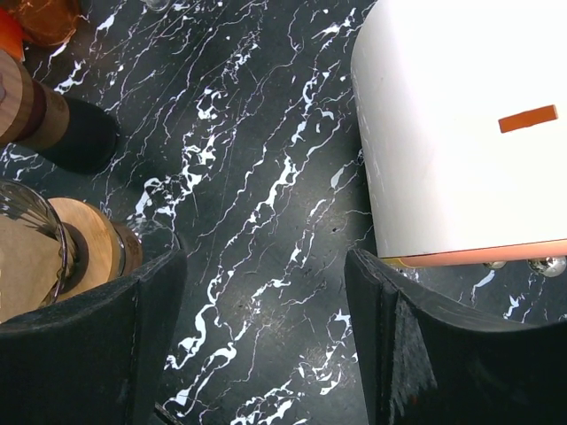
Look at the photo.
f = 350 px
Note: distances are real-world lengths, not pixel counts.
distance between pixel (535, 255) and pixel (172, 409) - 41 centimetres
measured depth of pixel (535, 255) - 16 centimetres
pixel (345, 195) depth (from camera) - 40 centimetres
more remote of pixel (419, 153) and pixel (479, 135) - pixel (419, 153)
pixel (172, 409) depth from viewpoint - 40 centimetres
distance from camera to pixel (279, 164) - 42 centimetres
